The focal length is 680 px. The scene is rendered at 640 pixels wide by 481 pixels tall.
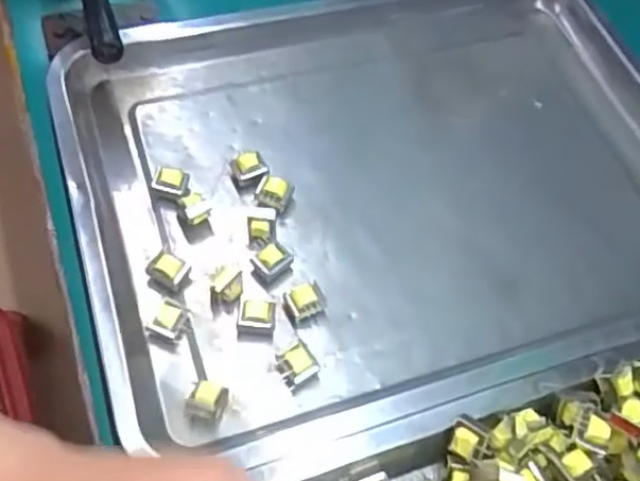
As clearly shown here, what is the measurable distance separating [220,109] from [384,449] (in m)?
0.245

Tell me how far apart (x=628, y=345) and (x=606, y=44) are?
0.844 ft

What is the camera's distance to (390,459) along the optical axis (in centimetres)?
33.4

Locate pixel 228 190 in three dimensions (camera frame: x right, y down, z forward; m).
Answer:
(-0.057, -0.031, 0.427)

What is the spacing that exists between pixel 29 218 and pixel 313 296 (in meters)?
1.916

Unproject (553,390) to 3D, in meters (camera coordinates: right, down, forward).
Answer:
(0.120, 0.077, 0.350)

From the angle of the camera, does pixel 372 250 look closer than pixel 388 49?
Yes

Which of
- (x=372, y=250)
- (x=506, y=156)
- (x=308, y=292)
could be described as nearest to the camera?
(x=308, y=292)

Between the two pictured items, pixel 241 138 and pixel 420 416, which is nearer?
pixel 420 416

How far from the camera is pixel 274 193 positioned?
1.344 ft

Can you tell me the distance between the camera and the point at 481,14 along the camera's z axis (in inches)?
19.62

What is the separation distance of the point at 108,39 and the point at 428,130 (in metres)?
0.210

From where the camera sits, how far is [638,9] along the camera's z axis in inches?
28.29

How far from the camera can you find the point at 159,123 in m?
0.445

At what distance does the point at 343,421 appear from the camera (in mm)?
337

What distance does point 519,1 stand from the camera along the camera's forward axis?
51.4 cm

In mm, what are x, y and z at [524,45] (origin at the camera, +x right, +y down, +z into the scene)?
(151, -144, 505)

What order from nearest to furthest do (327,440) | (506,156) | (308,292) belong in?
(327,440) → (308,292) → (506,156)

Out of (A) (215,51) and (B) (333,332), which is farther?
(A) (215,51)

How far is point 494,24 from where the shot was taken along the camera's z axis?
0.501 meters

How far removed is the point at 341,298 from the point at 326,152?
0.108m

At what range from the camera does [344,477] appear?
32.6 centimetres

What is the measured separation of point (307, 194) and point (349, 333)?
0.099 m
